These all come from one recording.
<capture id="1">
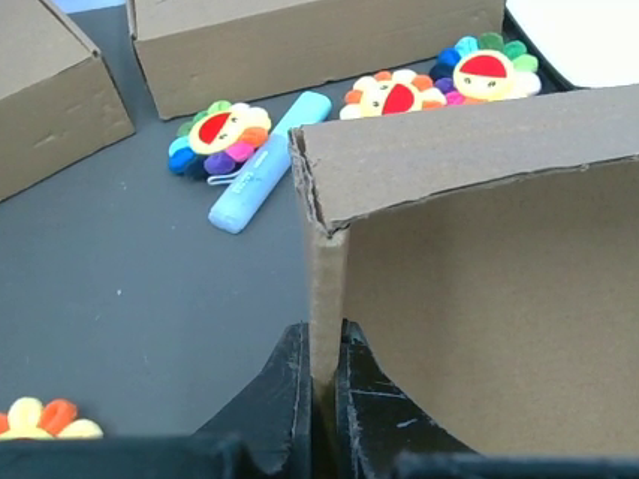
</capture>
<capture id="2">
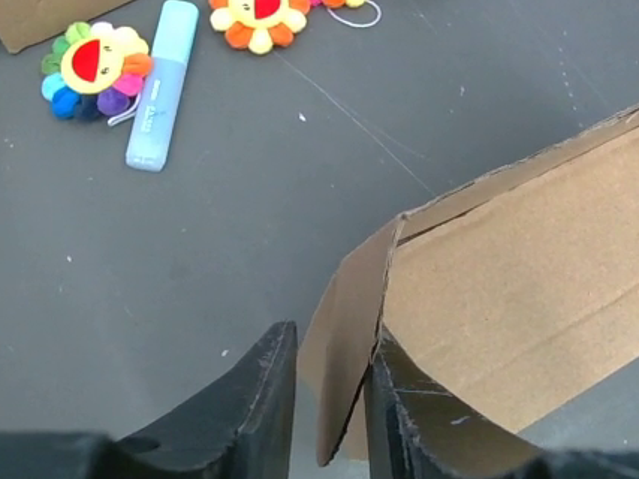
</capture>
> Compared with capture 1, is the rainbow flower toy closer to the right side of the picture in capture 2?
No
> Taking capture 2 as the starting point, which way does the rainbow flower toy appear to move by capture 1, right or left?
Right
